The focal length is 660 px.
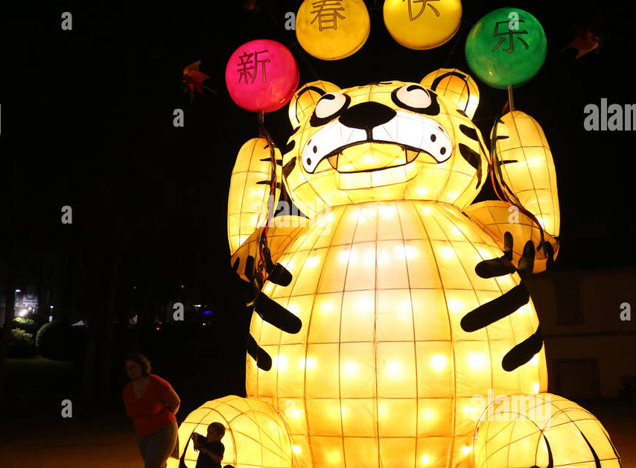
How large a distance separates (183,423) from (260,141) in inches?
137

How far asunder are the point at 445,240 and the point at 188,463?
10.9 feet

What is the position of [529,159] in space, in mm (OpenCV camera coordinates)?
(2269, -796, 7207)

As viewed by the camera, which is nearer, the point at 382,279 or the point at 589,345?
the point at 382,279

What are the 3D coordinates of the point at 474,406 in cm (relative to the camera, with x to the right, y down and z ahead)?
(146, 162, 619)

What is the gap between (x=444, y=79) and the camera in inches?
305

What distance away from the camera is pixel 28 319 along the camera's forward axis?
137 feet

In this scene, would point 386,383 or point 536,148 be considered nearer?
point 386,383

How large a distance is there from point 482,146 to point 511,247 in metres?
1.24

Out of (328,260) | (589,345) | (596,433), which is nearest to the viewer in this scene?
(596,433)

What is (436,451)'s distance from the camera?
6.19 meters

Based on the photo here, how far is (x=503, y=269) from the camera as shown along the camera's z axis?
681 cm

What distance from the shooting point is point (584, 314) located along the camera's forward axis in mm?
20865

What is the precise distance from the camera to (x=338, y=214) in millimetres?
7300

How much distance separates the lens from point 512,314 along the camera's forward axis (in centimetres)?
653

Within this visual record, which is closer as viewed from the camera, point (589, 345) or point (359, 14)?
point (359, 14)

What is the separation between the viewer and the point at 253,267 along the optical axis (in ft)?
25.0

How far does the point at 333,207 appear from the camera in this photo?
7429 millimetres

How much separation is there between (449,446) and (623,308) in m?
15.3

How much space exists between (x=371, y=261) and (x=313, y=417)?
163cm

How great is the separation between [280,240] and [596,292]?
1595 cm

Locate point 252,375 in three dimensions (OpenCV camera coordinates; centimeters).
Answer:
(-70, 153, 703)

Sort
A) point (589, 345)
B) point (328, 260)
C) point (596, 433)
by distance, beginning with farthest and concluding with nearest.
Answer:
point (589, 345) > point (328, 260) > point (596, 433)
